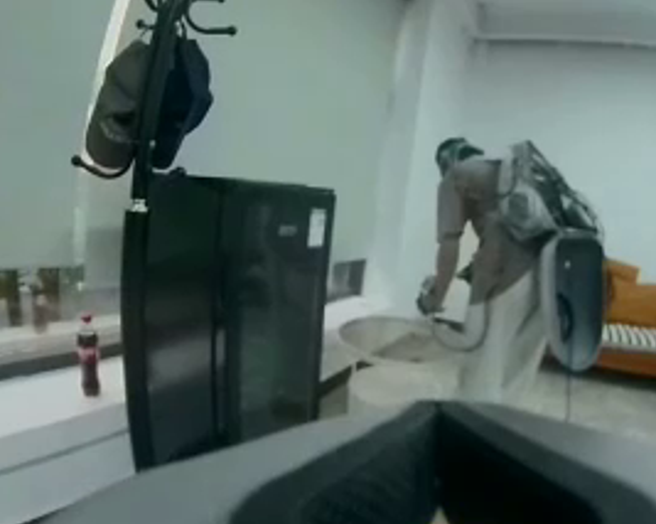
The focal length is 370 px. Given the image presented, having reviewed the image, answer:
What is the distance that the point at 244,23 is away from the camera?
4.070 ft

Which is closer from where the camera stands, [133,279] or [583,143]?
[133,279]

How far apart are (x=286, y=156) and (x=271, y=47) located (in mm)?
454

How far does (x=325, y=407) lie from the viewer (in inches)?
70.42

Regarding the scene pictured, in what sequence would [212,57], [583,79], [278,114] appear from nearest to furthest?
[212,57]
[278,114]
[583,79]

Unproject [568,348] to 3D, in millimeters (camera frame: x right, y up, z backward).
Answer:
(736, -293, -1000)

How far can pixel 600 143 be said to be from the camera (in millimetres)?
2205

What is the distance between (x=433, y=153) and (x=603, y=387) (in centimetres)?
191.3

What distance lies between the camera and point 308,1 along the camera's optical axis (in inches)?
56.84

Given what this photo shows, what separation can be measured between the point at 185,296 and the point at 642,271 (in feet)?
9.43

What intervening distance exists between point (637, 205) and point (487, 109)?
1.44 m

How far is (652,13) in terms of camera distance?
5.437 feet

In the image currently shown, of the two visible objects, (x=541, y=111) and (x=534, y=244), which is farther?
(x=541, y=111)

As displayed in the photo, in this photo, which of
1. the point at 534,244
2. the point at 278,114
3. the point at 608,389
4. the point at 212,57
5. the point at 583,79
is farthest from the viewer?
the point at 583,79

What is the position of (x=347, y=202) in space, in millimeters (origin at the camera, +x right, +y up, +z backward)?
(103, 323, -2028)

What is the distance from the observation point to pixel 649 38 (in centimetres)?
177.3

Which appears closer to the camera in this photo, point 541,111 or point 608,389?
point 608,389

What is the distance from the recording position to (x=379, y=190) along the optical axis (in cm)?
224.7

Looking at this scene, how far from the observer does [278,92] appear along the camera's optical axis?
146.4cm

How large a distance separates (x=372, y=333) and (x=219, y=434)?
3.353 ft

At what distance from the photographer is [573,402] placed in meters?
1.76

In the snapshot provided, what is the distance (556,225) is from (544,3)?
2316mm

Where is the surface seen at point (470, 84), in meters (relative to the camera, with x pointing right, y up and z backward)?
(1.173, 1.515, -2.768)
